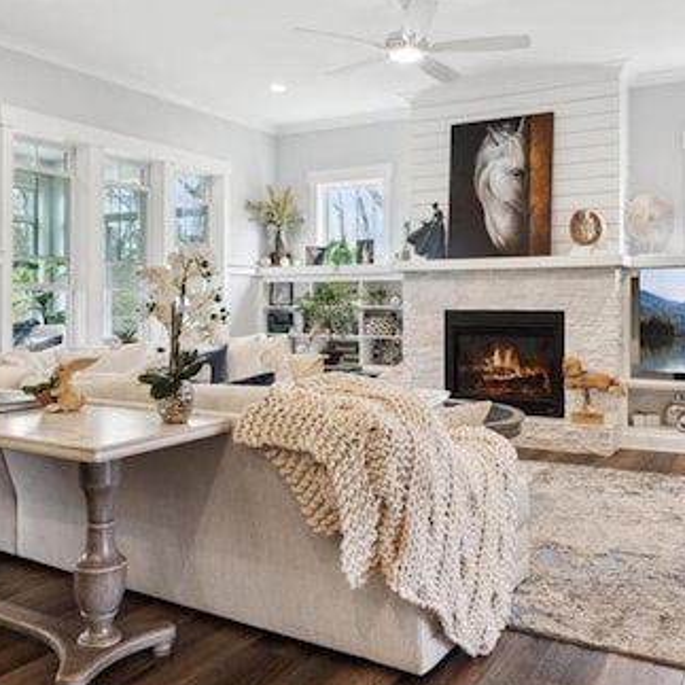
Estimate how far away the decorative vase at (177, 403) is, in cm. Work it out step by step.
Edges: (183, 383), (183, 424)
Real size ≈ 12.8 cm
Apparent size = 424 - 383 = 41 px
Focal length ≈ 750 px
Distance from the camera = focal length · real size / apparent size = 750 · 12.8 / 41 = 234.1 cm
